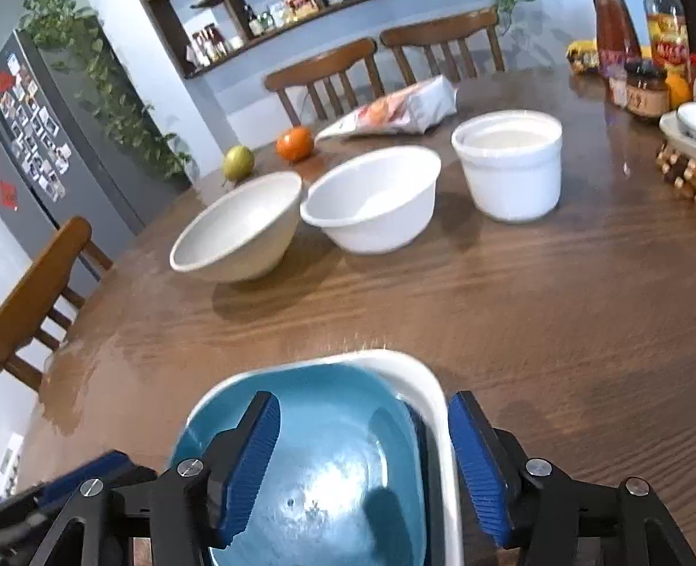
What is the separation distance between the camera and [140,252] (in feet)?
1.863

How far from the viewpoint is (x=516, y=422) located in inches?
5.53

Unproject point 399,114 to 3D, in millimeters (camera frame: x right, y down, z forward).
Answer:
(62, -216, 417)

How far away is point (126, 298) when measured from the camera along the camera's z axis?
1.440 feet

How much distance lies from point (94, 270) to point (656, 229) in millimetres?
1802

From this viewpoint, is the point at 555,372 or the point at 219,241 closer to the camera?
the point at 555,372

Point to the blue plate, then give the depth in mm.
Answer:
[322, 495], 143 mm

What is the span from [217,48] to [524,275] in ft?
4.935

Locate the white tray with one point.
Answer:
[444, 431]

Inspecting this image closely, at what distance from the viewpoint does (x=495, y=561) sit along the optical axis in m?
0.099

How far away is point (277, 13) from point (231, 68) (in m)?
0.326

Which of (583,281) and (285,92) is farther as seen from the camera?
(285,92)

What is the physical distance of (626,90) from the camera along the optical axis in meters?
0.289

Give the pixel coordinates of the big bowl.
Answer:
(238, 231)

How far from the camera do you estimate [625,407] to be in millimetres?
119

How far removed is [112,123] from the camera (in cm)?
109.1

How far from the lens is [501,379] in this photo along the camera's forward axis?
0.526ft

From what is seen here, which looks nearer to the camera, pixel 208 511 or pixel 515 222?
pixel 208 511

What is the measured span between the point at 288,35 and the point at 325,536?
60.67 inches

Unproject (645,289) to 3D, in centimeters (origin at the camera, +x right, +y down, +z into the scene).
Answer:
(17.2, 0.1, 15.5)
